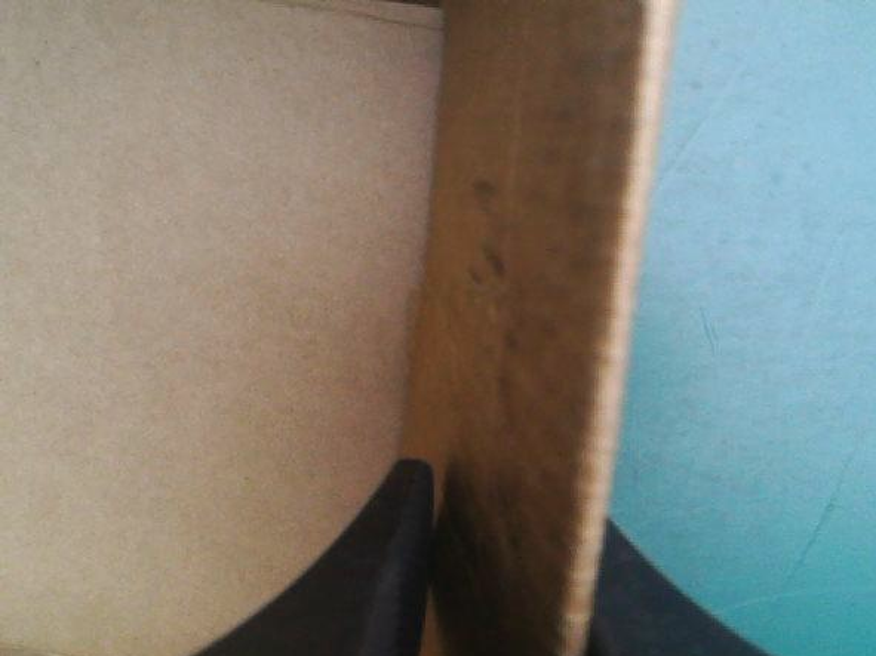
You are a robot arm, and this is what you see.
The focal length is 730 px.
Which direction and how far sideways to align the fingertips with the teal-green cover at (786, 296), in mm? Probably 76 mm right.
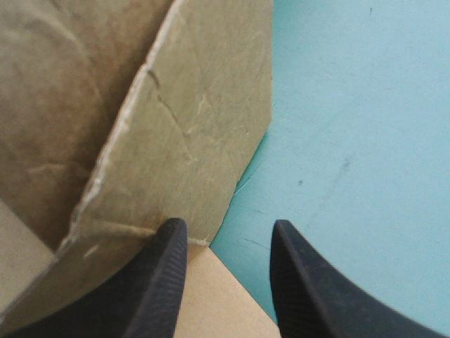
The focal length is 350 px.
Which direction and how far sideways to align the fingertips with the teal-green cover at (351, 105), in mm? Probably 97 mm right.
